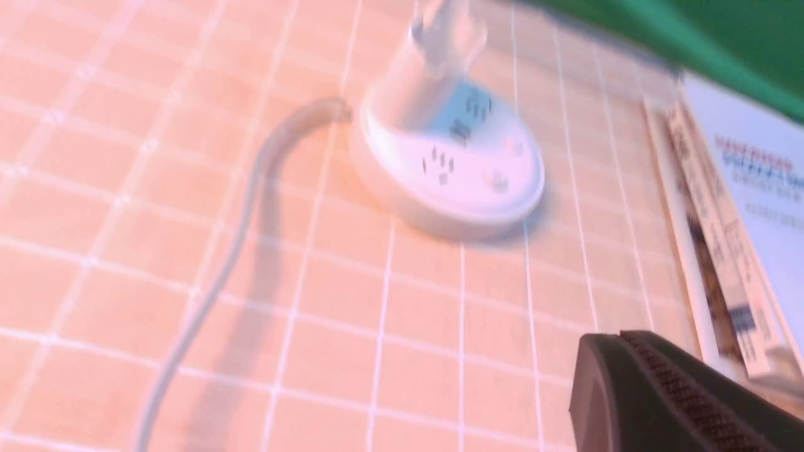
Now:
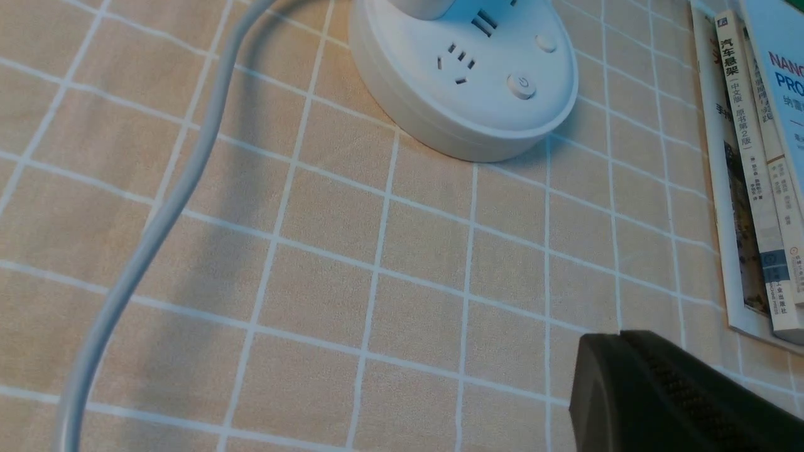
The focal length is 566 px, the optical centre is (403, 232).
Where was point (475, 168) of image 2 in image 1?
[462, 246]
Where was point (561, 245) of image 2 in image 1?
[543, 309]
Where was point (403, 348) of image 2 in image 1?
[408, 405]
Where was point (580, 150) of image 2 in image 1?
[553, 225]
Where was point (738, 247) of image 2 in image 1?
[708, 305]
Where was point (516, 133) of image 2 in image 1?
[492, 215]
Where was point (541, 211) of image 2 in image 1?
[523, 281]
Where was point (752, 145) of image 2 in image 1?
[710, 214]
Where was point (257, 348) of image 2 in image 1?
[281, 407]
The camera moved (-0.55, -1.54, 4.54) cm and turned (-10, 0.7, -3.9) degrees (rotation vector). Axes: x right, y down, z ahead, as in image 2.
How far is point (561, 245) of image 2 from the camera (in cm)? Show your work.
Match in image 1: (543, 309)
Lens distortion: small
With the camera's turn undone = (543, 309) rotated by (10, -0.7, 3.9) degrees = (532, 219)
Parallax in x = 532 - 561 = -29 px
Pixels from centre = 532 - 403 = 129 px
Depth = (focal length * move right - pixels from centre * move ahead) / parallax = (566 * (-0.55) - 129 * 4.54) / (-29) = (-311.3 - 585.66) / (-29) = -896.96 / (-29) = 30.9 cm
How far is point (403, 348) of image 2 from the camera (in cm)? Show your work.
Match in image 1: (408, 405)
Lens distortion: small
With the camera's turn undone = (408, 405) rotated by (10, -0.7, 3.9) degrees = (393, 301)
Parallax in y = 301 - 348 = -47 px
Pixels from centre = 301 - 232 = 69 px
Depth = (focal length * move down - pixels from centre * move ahead) / parallax = (566 * (-1.54) - 69 * 4.54) / (-47) = (-871.64 - 313.26) / (-47) = -1184.9 / (-47) = 25.2 cm
